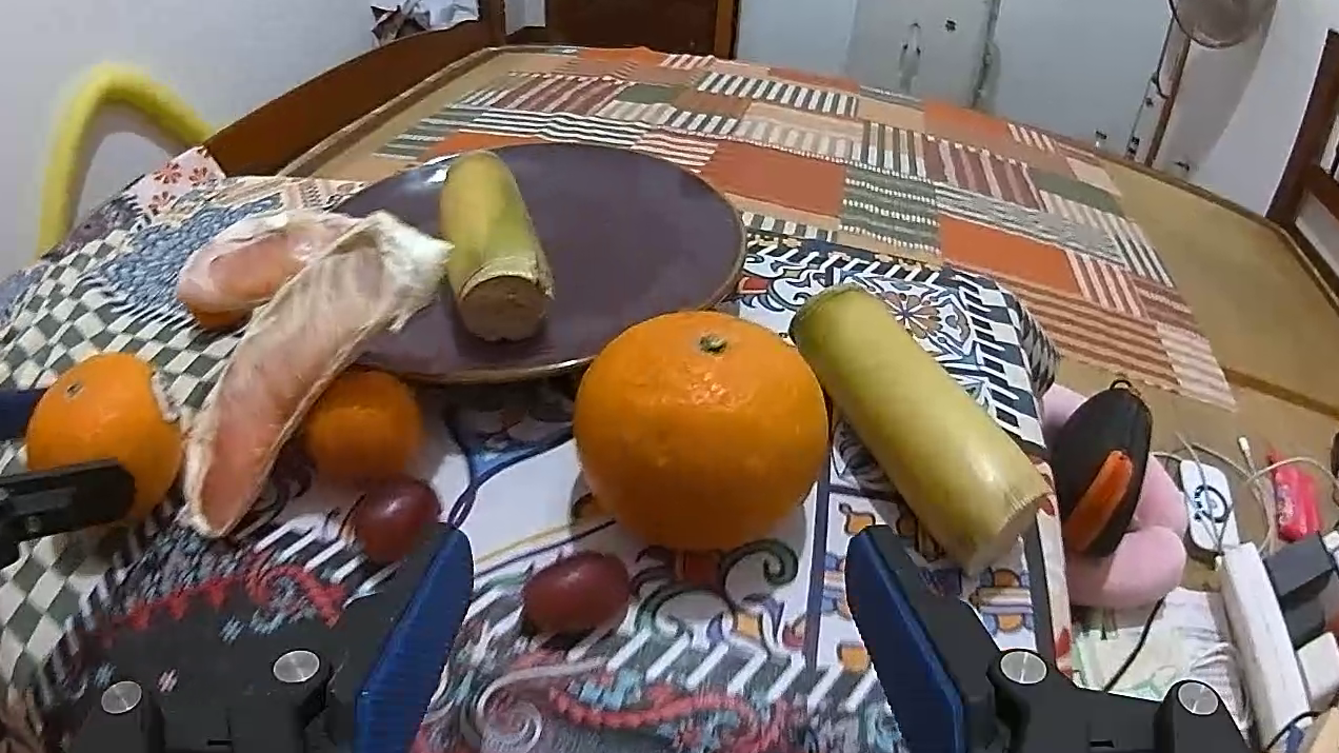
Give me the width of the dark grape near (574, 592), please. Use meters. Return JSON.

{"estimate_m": 0.020}

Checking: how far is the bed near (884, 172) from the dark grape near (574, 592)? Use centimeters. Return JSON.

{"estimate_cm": 83.0}

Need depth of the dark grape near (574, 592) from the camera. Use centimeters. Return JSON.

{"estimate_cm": 15.2}

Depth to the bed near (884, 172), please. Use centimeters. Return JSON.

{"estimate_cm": 83.1}

